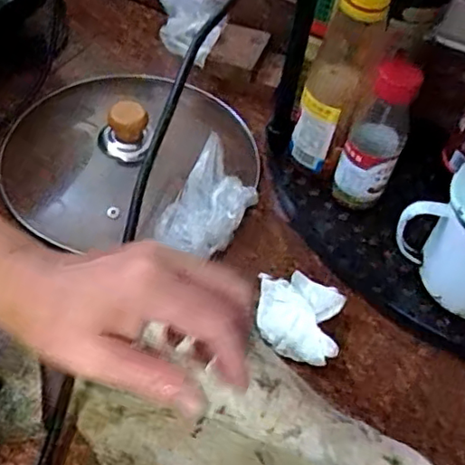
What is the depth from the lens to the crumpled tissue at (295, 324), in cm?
46.1
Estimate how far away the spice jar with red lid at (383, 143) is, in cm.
49.6
